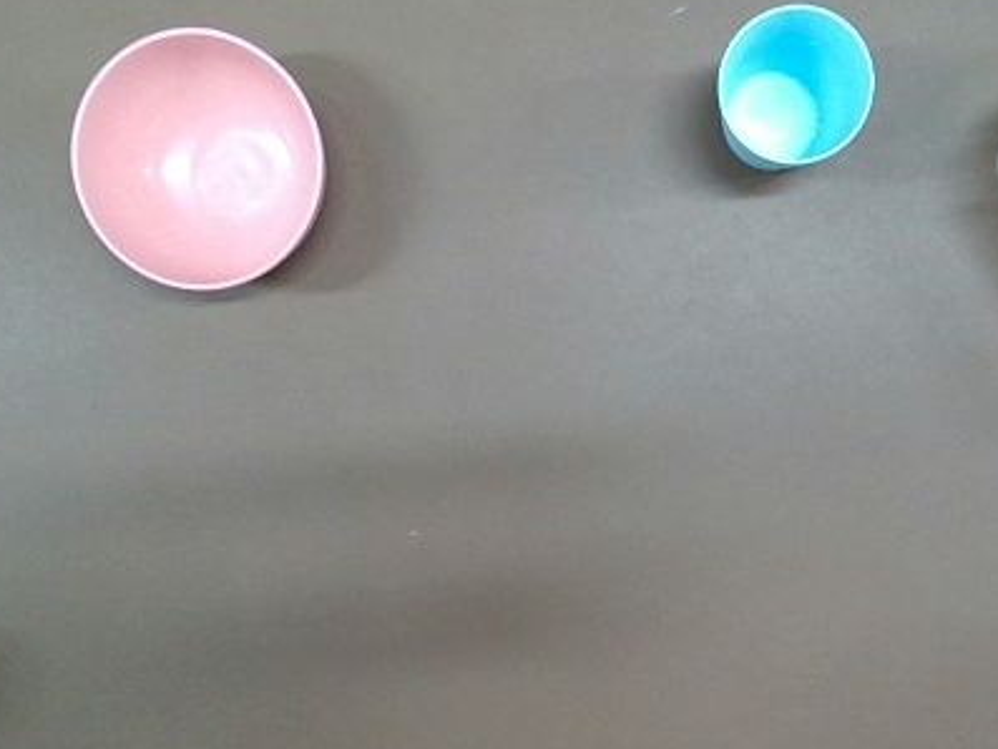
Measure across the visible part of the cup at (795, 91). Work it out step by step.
Real size ≈ 8.4 cm
Edge pixels: (795, 6), (795, 167)
Size in the image = 167 − 6 = 161 px
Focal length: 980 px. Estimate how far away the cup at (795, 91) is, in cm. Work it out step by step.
Depth = focal length × real size / size in the image = 980 × 8.4 / 161 = 51.1 cm
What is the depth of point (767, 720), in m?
0.60
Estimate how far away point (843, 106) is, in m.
0.52
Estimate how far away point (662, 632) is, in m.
0.59
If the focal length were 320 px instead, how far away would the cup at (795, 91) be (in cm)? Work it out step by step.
Depth = focal length × real size / size in the image = 320 × 8.4 / 161 = 16.7 cm
